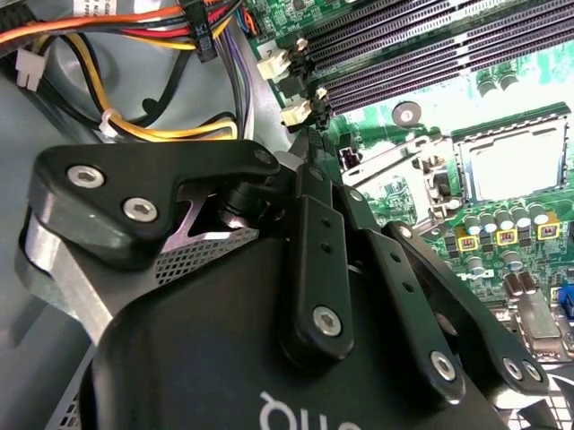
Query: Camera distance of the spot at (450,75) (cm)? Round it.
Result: about 13 centimeters
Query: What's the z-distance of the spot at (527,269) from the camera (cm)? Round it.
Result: about 21 centimeters
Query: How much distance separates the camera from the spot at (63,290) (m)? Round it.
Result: about 0.08 meters
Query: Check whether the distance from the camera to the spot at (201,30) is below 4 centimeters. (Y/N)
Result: N
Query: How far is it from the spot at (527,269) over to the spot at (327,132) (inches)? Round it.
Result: about 6 inches
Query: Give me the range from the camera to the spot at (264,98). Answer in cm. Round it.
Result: about 17 centimeters
